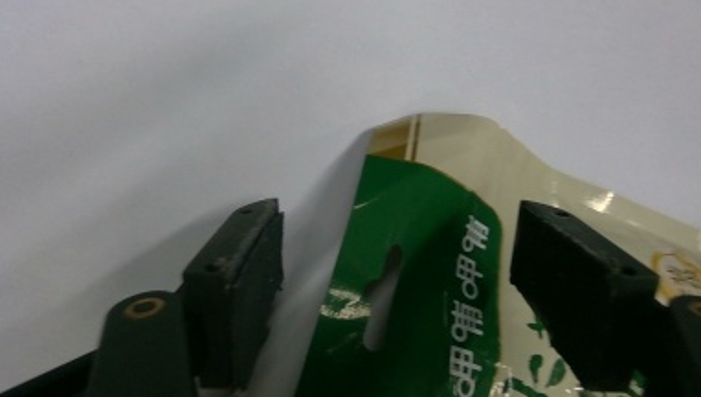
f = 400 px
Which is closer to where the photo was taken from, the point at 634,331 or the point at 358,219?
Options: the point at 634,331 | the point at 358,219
the point at 634,331

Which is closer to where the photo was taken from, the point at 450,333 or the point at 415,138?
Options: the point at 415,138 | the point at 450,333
the point at 450,333

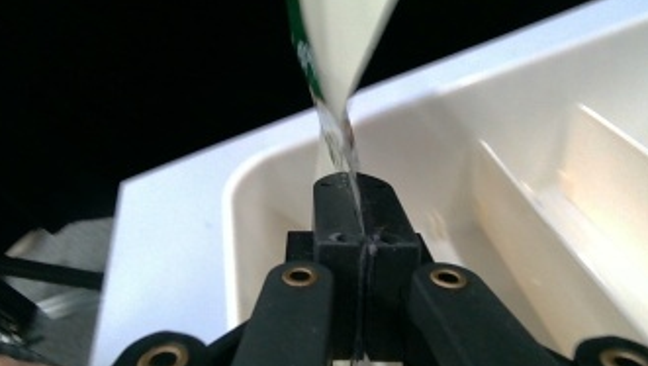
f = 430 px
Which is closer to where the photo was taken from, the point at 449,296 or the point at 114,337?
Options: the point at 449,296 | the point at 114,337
the point at 449,296

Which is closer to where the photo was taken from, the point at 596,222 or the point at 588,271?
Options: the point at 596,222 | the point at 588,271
the point at 588,271

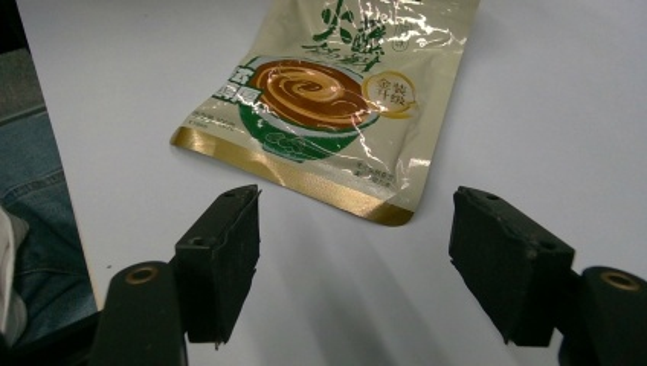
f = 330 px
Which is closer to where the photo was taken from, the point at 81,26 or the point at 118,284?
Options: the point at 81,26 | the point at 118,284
the point at 118,284

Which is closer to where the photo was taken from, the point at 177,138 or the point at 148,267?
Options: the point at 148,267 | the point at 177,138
the point at 148,267

